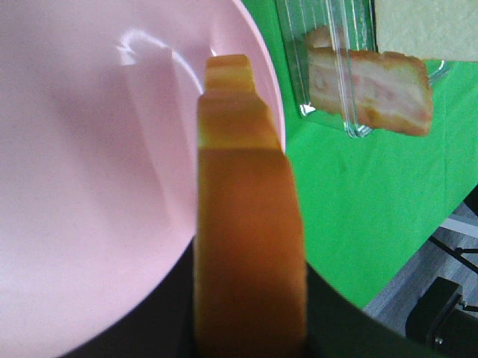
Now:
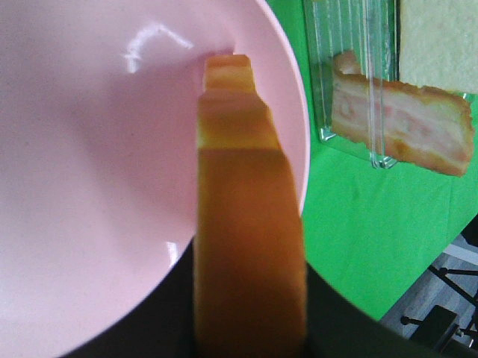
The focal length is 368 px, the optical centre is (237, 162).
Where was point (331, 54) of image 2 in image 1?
[304, 31]
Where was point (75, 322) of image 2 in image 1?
[72, 292]
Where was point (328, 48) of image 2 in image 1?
[301, 24]
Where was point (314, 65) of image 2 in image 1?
[288, 43]
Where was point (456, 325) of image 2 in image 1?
[459, 295]
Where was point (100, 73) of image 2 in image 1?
[74, 59]
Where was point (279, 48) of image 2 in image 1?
[243, 25]
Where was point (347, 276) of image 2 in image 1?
[341, 248]
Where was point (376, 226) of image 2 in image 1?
[367, 198]
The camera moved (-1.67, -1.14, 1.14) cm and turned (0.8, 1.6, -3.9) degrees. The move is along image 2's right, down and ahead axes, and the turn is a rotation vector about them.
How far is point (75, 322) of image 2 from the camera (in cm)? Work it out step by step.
Same point in image 1: (72, 292)
Lens distortion: small
With the camera's turn undone = (72, 292) rotated by (-0.8, -1.6, 3.9) degrees = (50, 287)
Shift in y = 287 − 322 = -35 px
Pixels from centre = 287 − 162 = 125 px
Depth = (focal length × move down − pixels from centre × move ahead) ÷ shift = (368 × (-1.14) − 125 × 1.14) ÷ (-35) = (-419.52 − 142.5) ÷ (-35) = -562.02 ÷ (-35) = 16.1 cm
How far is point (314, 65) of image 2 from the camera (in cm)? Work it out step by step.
Same point in image 1: (288, 43)
Lens distortion: small
With the camera's turn undone = (288, 43) rotated by (-0.8, -1.6, 3.9) degrees = (285, 52)
Shift in x = 285 − 314 = -29 px
Pixels from centre = 285 − 237 = 48 px
Depth = (focal length × move right − pixels from centre × move ahead) ÷ shift = (368 × (-1.67) − 48 × 1.14) ÷ (-29) = (-614.56 − 54.72) ÷ (-29) = -669.28 ÷ (-29) = 23.1 cm
